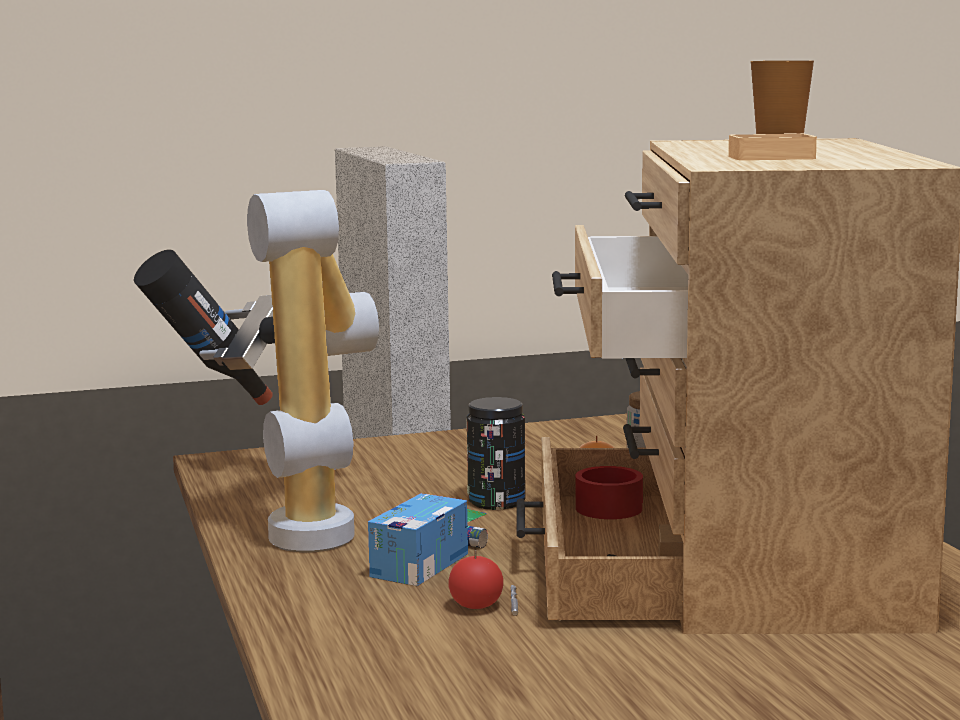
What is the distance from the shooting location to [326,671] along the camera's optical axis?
1534 mm

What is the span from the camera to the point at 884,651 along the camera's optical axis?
1.565 m

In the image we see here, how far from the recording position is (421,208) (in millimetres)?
4339

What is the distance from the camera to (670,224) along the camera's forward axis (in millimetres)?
1610

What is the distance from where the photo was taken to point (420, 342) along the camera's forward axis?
4.423m

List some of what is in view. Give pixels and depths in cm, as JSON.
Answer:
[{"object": "box", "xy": [417, 539], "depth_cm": 176.0}, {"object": "bottle", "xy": [194, 314], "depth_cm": 219.1}]

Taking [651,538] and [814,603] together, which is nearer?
[814,603]

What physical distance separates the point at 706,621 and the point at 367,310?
0.727 metres

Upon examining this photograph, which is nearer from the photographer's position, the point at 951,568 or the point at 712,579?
the point at 712,579

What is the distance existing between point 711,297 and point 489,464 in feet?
1.944

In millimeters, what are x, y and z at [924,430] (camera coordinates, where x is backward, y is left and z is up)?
(-1561, -478, -76)

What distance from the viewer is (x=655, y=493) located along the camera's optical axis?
206.6 cm

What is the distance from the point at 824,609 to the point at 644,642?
20.4 cm

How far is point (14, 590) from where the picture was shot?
3.856 metres

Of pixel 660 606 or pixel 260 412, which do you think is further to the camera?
pixel 260 412

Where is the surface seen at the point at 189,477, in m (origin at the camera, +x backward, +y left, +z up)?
(-2.233, 0.447, -0.181)

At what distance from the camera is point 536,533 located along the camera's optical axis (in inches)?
70.63

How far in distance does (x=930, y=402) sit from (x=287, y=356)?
0.799 m
